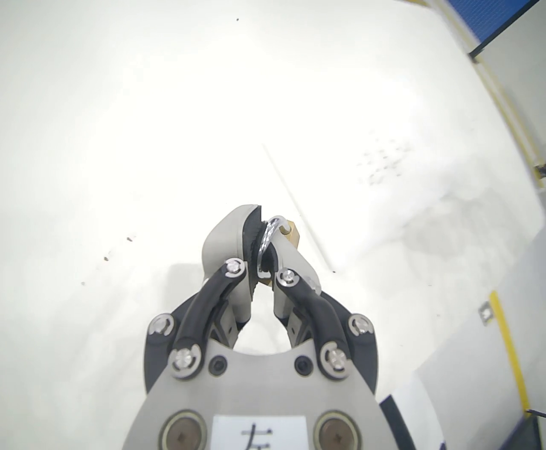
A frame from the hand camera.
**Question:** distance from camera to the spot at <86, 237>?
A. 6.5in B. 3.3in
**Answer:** A

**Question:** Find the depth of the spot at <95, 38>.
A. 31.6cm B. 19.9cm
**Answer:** B

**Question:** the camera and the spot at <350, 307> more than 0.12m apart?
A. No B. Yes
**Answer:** B

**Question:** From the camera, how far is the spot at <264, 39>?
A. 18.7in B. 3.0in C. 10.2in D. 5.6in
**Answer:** C

